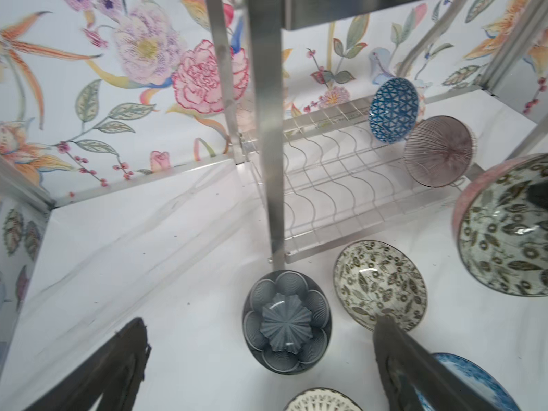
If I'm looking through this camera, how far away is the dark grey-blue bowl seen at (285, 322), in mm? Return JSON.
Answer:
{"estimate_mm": 339}
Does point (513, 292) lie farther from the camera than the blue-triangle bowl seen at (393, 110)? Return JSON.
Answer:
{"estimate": false}
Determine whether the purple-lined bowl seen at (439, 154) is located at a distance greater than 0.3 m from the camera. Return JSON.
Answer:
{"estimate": true}
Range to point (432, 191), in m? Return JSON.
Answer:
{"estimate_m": 0.464}
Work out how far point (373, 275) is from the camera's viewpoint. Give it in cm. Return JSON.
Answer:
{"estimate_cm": 37.1}
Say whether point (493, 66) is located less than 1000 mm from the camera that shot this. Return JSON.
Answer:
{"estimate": true}
